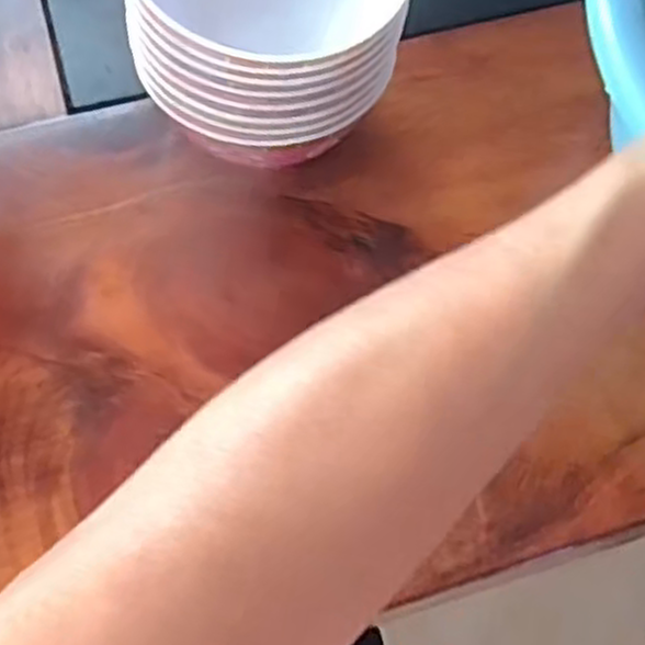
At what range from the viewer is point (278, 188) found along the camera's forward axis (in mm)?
398

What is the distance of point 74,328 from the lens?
36.1cm

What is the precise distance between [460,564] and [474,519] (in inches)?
0.72

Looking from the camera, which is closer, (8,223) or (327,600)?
(327,600)

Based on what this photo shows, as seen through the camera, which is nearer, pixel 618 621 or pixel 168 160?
pixel 168 160

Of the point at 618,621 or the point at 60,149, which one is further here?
the point at 618,621

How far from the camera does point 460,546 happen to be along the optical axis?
340 mm

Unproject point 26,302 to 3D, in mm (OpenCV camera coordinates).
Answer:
(-128, -9, 367)

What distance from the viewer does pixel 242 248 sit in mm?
381

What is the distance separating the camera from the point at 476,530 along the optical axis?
13.49 inches

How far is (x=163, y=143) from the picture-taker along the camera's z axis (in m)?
0.41

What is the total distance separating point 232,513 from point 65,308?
22.6 cm

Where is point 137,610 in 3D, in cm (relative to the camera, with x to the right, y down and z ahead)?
(-3.3, 5.1, 15.6)

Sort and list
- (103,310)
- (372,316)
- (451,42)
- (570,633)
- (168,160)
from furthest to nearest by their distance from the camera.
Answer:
(570,633)
(451,42)
(168,160)
(103,310)
(372,316)

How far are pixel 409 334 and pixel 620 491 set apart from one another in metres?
0.20

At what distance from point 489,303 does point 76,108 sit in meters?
0.29

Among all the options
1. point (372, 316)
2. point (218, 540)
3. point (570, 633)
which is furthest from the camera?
point (570, 633)

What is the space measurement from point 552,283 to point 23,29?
35.3cm

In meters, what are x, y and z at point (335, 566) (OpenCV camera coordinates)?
(0.002, 0.047, 0.172)

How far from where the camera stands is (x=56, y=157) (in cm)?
40.6

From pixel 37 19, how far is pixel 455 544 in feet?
1.09

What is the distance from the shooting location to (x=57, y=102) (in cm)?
41.6

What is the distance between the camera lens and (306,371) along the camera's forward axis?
186mm
